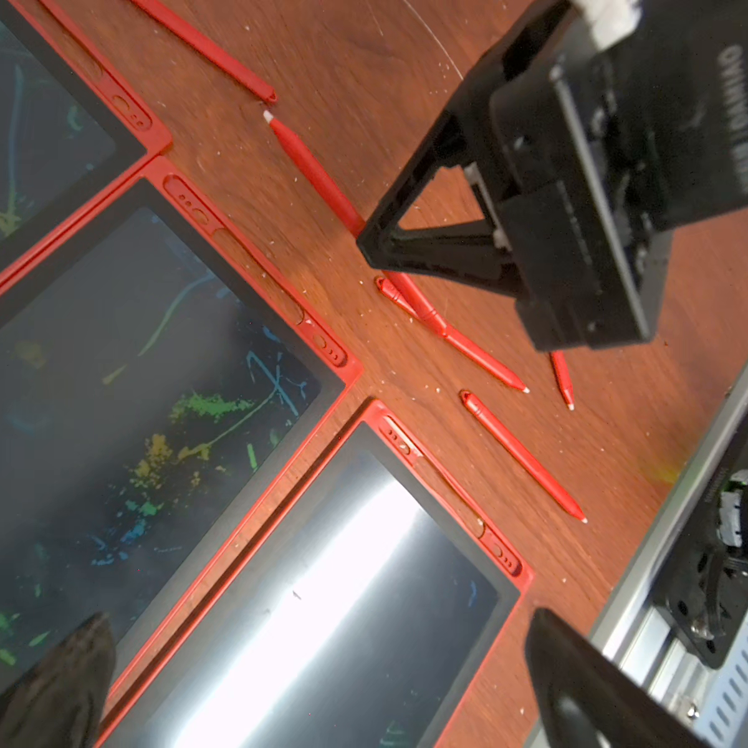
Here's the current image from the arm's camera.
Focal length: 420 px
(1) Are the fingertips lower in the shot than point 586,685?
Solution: no
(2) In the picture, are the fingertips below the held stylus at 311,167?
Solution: yes
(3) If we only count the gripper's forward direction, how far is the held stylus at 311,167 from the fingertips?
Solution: 19.0cm
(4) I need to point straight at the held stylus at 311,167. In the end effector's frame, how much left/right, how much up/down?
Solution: 0.7cm left / 8.3cm up
